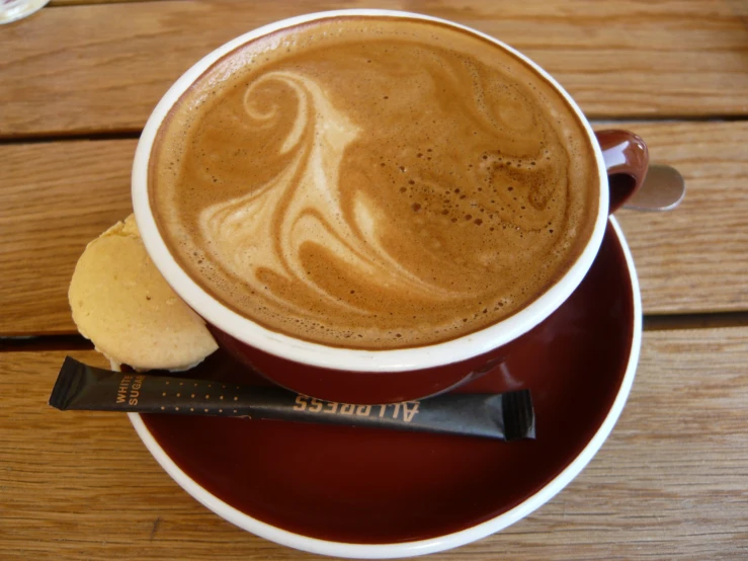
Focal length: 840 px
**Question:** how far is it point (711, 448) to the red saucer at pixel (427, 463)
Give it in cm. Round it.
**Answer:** Roughly 8 cm.

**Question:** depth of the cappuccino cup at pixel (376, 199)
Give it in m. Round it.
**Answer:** The cappuccino cup at pixel (376, 199) sits about 0.22 m away.

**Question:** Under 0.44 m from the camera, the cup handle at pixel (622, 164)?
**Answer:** yes

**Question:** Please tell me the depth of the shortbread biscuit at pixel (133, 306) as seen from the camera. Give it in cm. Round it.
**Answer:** Its depth is about 22 cm.

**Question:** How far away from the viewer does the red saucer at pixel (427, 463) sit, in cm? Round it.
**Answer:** 22 cm.

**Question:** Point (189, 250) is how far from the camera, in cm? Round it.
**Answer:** It's roughly 20 cm from the lens.

